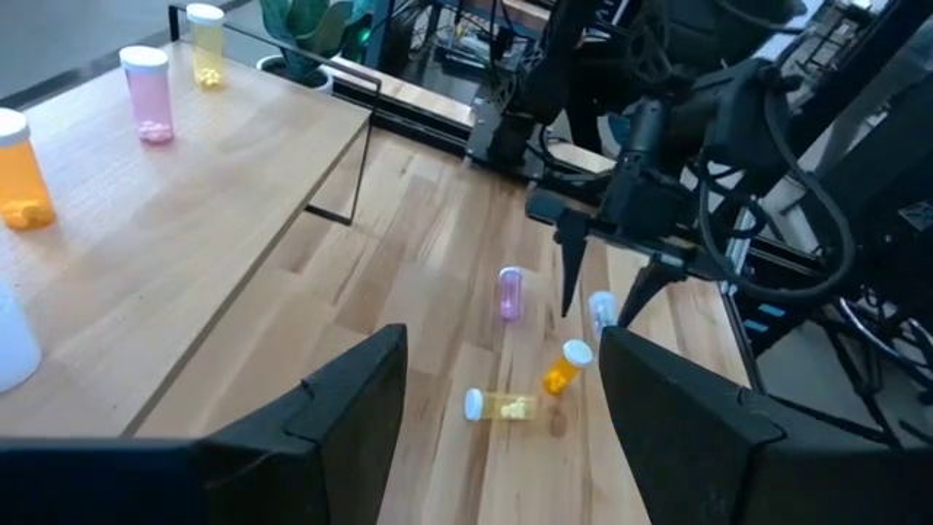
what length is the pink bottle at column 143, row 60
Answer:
6.4 cm
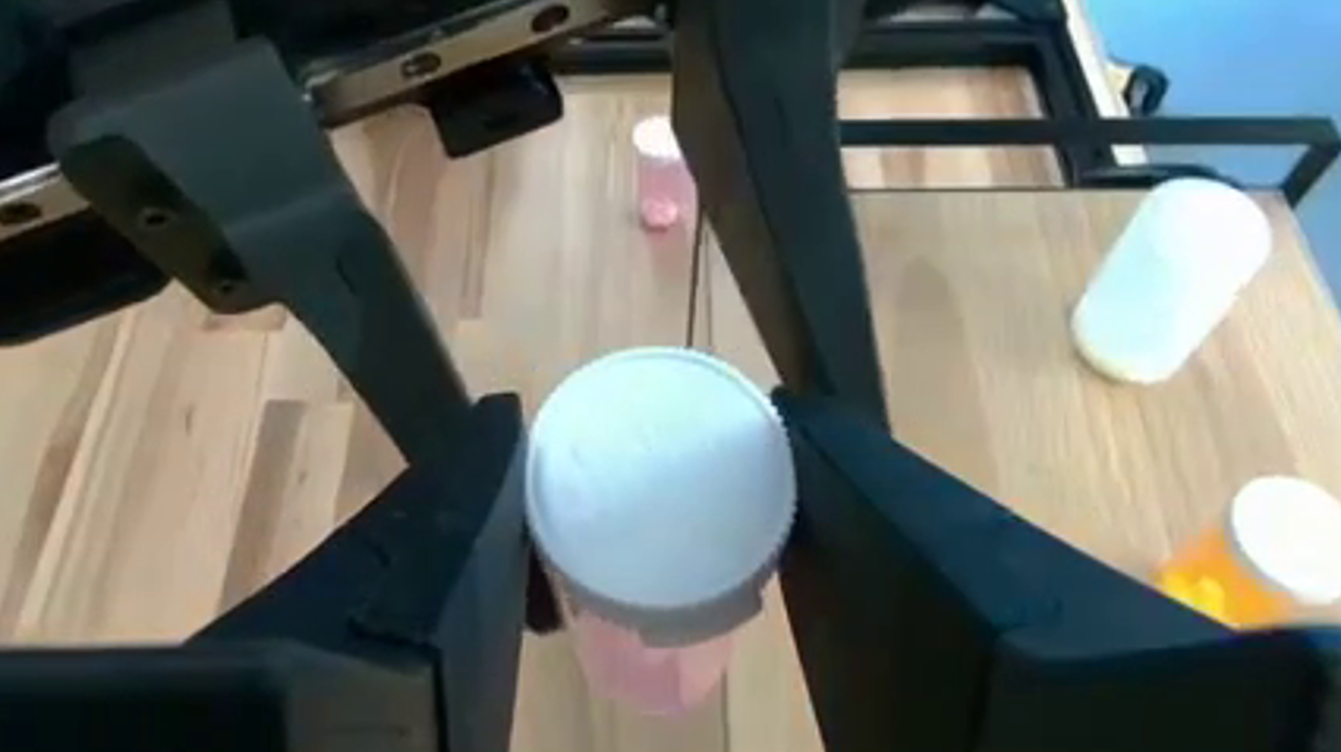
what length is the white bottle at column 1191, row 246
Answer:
6.3 cm
